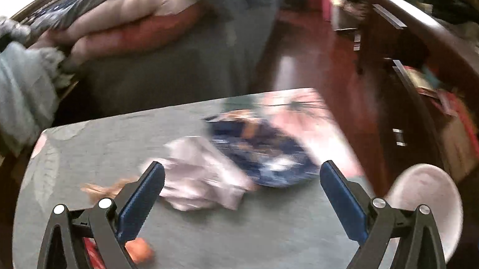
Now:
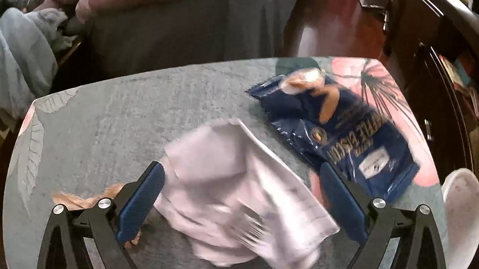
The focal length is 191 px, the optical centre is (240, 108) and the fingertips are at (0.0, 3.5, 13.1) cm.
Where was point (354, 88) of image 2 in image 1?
[280, 113]
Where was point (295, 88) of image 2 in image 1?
[231, 118]
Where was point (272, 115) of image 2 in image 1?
[217, 134]
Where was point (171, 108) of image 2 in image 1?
[156, 135]
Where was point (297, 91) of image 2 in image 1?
[232, 120]
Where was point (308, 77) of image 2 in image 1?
[239, 111]
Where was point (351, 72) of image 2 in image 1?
[281, 101]
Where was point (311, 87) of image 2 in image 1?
[240, 117]
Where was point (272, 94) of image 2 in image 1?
[219, 122]
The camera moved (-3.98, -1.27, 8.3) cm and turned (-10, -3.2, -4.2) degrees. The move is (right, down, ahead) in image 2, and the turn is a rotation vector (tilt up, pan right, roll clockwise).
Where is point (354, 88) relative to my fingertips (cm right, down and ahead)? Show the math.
Same point in image 1: (280, 113)
Lens distortion: too large to triangulate
Estimated depth ≈ 15.7 cm
Right of the camera ≈ 10.7 cm
Down from the camera ≈ -1.9 cm
From the fingertips = (right, down, depth) - fingertips = (10.7, -1.9, 15.7) - (0.0, 3.5, 13.1) = (10.7, -5.4, 2.6) cm
If I closed now, would that point be between the fingertips? no
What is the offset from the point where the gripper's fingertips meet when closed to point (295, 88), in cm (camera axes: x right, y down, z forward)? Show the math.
Same point in image 1: (231, 118)
Lens distortion: small
Without the rotation = (231, 118) rotated by (10, 3.2, 4.2) degrees = (242, 84)
Disparity in x = 242 - 295 = -53 px
Pixels from centre = 242 - 240 = 2 px
Depth = (focal length × move right - pixels from centre × move ahead) / disparity = (191 × (-3.98) - 2 × 8.3) / (-53) = (-760.18 - 16.6) / (-53) = -776.78 / (-53) = 14.7 cm
Right of the camera ≈ 4.4 cm
Down from the camera ≈ -1.5 cm
From the fingertips = (right, down, depth) - fingertips = (4.4, -1.5, 14.7) - (0.0, 3.5, 13.1) = (4.4, -5.0, 1.6) cm
If I closed now, would that point be between the fingertips? no
